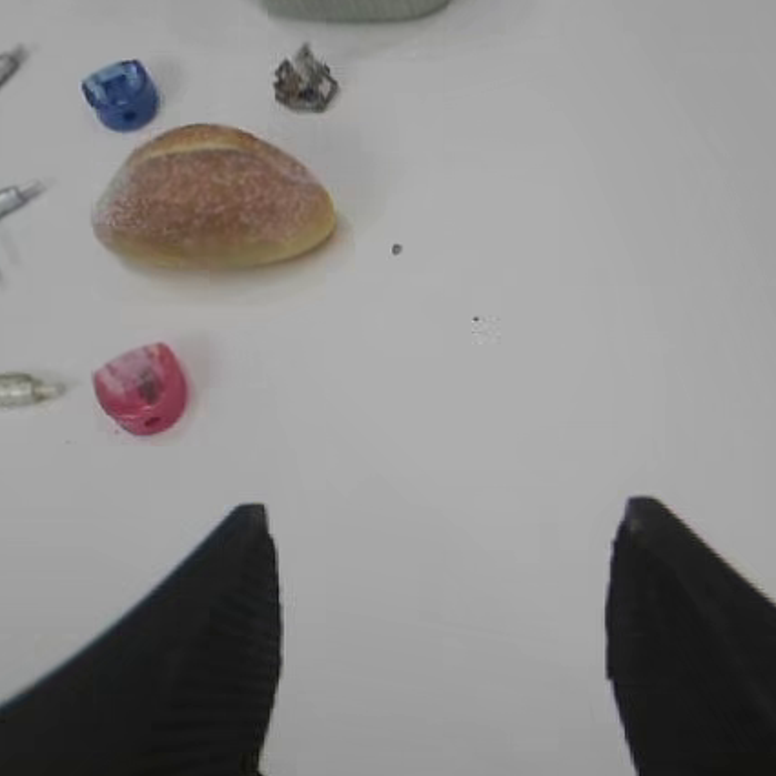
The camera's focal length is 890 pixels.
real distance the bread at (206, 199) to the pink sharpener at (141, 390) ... 9 cm
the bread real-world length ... 10 cm
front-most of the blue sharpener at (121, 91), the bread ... the bread
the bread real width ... 7 cm
